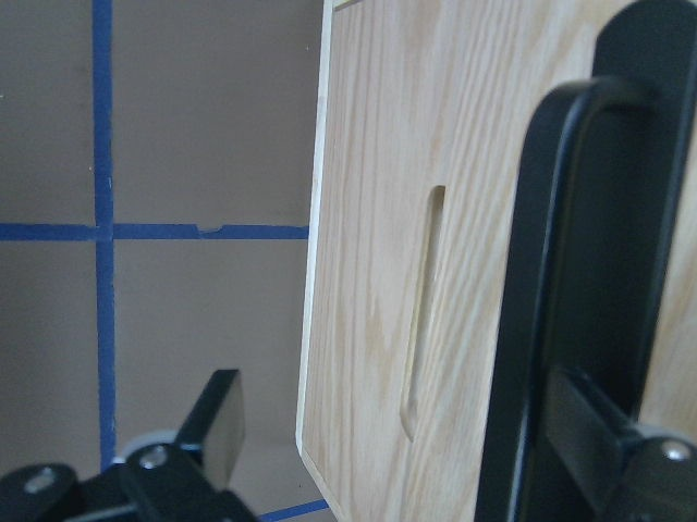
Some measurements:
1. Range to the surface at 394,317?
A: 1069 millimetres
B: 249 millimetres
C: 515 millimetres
B
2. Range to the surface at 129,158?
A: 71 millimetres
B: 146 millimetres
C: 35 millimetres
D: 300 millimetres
D
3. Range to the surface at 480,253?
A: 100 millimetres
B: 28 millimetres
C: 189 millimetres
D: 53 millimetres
C
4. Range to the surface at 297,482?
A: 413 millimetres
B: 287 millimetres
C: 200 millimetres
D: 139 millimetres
A
